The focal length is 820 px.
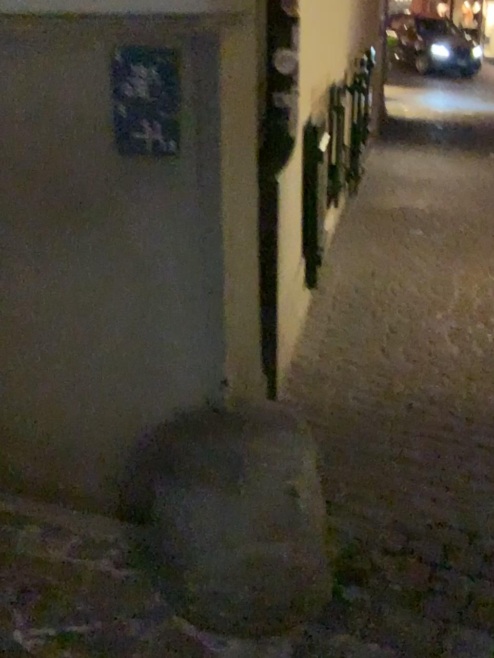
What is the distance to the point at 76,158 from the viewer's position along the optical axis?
183 centimetres

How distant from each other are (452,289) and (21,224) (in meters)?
3.05

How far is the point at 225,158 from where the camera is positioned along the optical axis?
6.87ft

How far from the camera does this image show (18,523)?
83.3 inches

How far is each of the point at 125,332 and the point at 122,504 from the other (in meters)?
0.47

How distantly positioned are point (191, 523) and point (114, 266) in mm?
613

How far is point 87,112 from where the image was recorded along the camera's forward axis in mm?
1786

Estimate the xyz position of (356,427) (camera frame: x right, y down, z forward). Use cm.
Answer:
(39, 35, 293)

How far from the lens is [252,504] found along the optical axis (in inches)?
73.9

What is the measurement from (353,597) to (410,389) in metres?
1.31

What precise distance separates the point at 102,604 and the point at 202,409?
0.49 m

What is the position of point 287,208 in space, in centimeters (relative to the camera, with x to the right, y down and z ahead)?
(18, -53, 360)

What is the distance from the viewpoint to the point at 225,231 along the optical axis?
2153 mm

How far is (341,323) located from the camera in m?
3.93

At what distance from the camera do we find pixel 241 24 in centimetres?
211

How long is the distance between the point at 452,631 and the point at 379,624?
0.17 metres

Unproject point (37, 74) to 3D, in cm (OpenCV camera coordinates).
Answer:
(-46, -56, 177)

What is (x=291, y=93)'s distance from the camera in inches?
102
